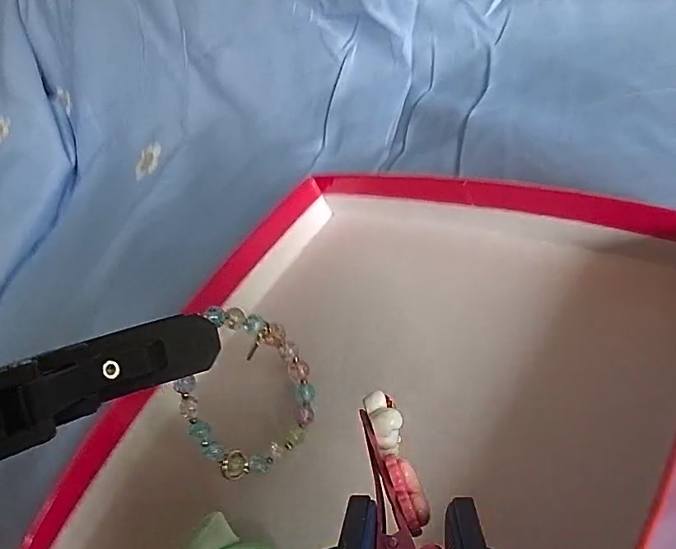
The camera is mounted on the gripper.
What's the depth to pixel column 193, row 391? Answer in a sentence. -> The scene depth at pixel column 193, row 391 is 23.6 cm.
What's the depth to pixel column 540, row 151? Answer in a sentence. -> The scene depth at pixel column 540, row 151 is 23.9 cm.
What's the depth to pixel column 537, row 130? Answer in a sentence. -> The scene depth at pixel column 537, row 130 is 25.4 cm.
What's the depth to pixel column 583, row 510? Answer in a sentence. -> The scene depth at pixel column 583, row 510 is 12.1 cm.
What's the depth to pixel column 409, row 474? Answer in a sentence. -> The scene depth at pixel column 409, row 474 is 12.1 cm.
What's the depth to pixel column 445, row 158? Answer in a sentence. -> The scene depth at pixel column 445, row 158 is 28.6 cm.
